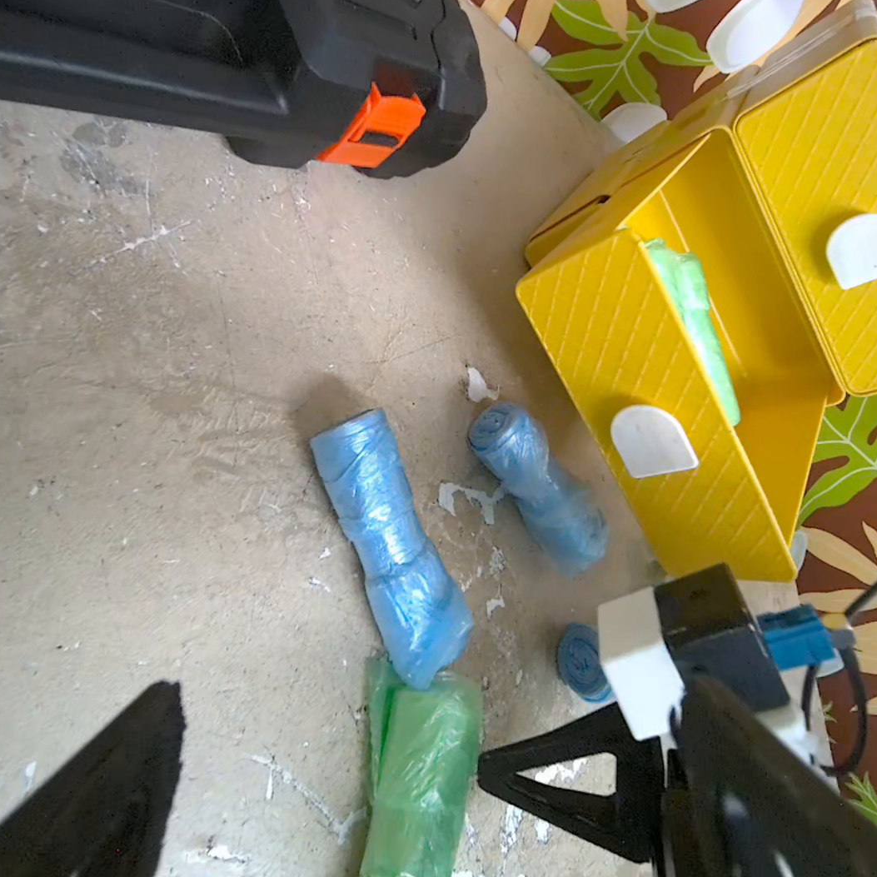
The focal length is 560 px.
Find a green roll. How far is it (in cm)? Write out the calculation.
Position in the image: (425, 725)
Edges: (369, 780), (469, 787)
Apparent size = √((469 − 369)² + (787 − 780)²) = 100 px
Physical size ≈ 4.1 cm
Distance from the camera = focal length × physical size / apparent size = 560 × 4.1 / 100 = 23.0 cm
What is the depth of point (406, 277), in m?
0.327
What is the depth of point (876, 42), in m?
0.272
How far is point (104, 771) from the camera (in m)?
0.073
